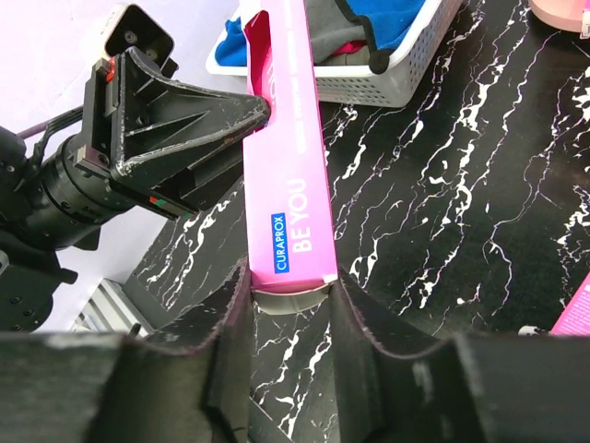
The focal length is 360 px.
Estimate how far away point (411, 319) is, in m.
0.340
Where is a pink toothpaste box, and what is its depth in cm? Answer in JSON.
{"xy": [291, 254], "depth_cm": 12.7}
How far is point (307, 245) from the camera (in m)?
0.126
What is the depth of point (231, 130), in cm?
17.6
